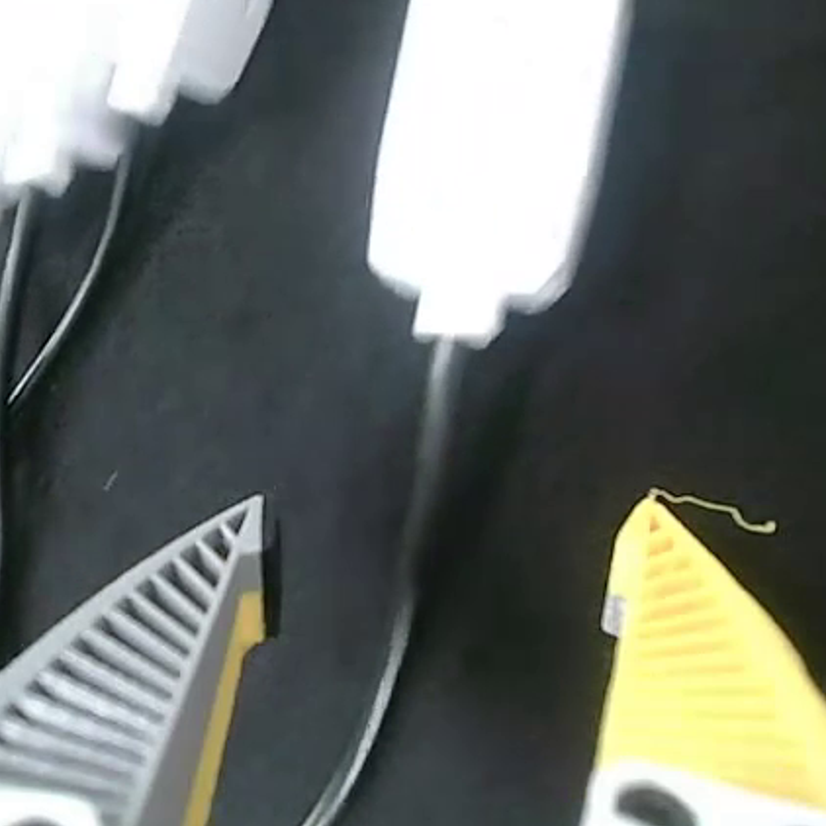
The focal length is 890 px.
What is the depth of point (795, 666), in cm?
9.3
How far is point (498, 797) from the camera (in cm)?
13.6
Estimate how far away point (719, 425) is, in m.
0.13
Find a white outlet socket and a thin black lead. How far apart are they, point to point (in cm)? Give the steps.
White outlet socket: at (504, 112), depth ≈ 13.2 cm
Thin black lead: at (400, 611), depth ≈ 14.5 cm
Gap across the image ≈ 7.8 cm
Depth gap = 14.5 - 13.2 = 1.3 cm
Distance = √(gap across the image² + depth gap²) = √(7.8² + 1.3²) = 7.9 cm
